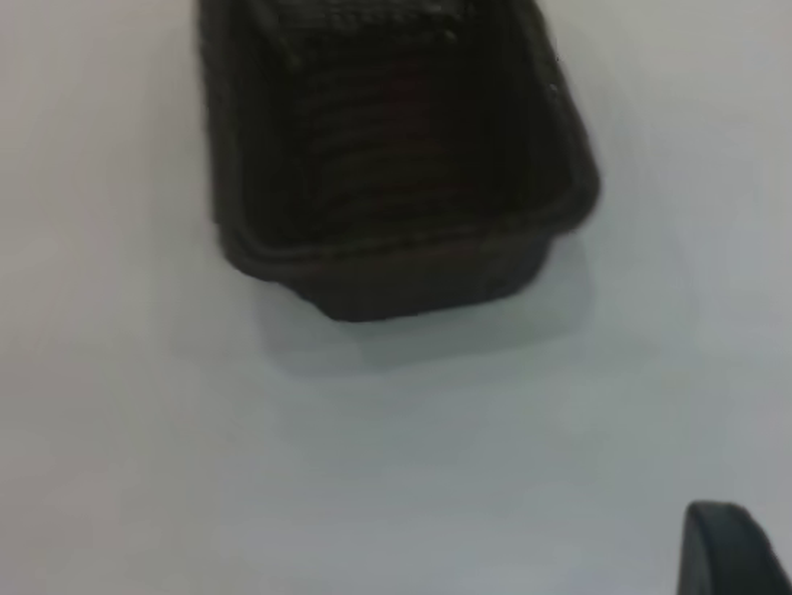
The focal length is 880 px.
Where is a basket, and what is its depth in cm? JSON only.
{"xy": [385, 144], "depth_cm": 57.9}
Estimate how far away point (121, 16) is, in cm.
66.9
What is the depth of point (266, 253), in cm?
42.0
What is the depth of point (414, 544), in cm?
45.3
